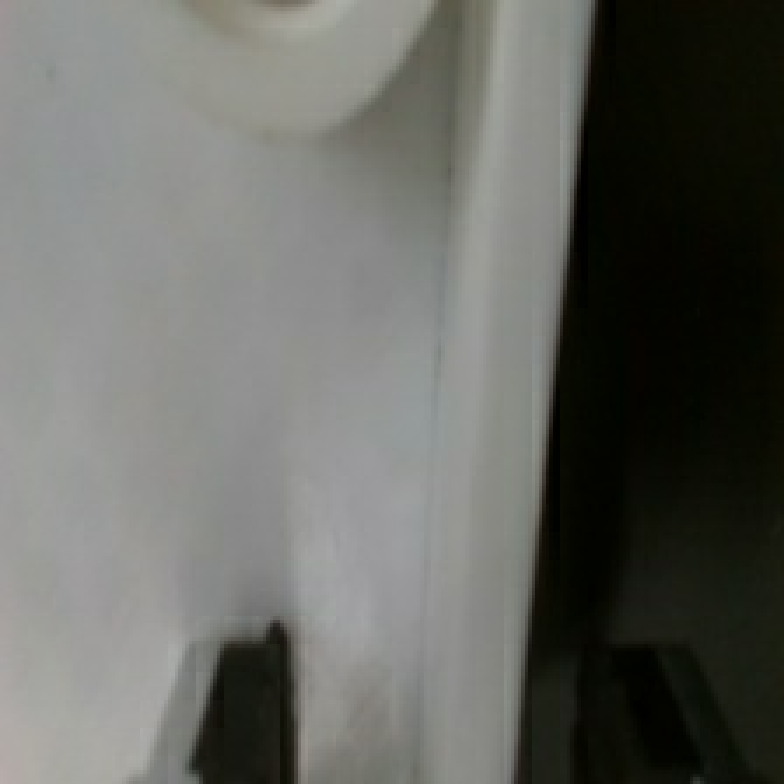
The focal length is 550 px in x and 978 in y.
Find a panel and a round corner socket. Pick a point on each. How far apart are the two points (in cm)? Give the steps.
Panel: pixel (246, 386), depth ≈ 7.4 cm
Round corner socket: pixel (299, 50), depth ≈ 4.4 cm
Difference in the image plane ≈ 2.0 cm
Depth difference = 7.4 − 4.4 = 3.0 cm
Total distance = √(difference in the image plane² + depth difference²) = √(2.0² + 3.0²) = 3.6 cm
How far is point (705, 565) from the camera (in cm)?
8.8
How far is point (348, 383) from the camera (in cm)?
7.4
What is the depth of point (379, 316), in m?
0.073
